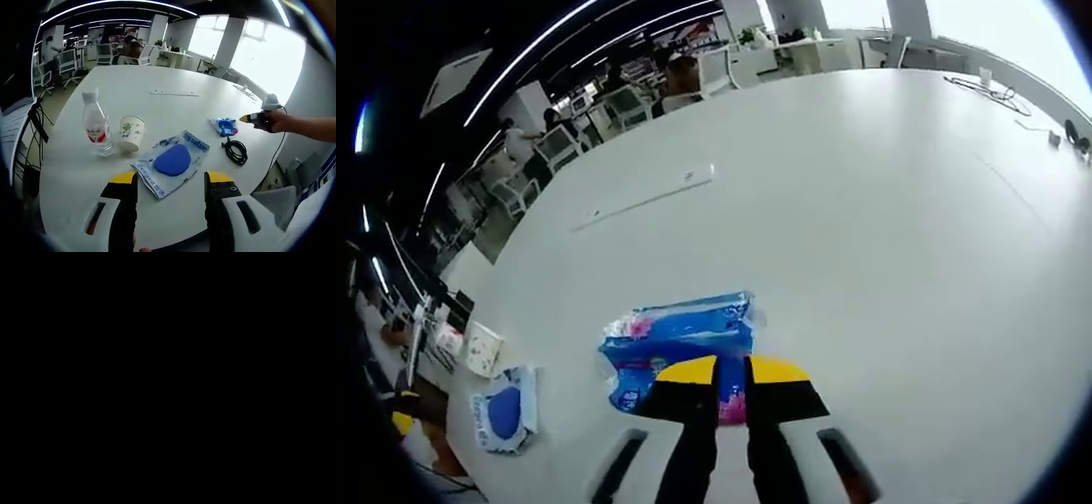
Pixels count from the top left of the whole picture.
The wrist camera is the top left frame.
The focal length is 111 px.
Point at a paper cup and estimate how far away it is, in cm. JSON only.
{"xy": [130, 133], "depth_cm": 24.9}
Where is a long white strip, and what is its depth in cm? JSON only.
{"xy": [173, 92], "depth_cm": 58.6}
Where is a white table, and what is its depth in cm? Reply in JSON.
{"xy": [168, 112], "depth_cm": 43.8}
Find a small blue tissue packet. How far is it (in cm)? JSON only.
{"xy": [225, 126], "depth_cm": 44.7}
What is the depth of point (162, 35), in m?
4.283
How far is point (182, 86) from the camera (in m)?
0.691
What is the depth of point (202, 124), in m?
0.433
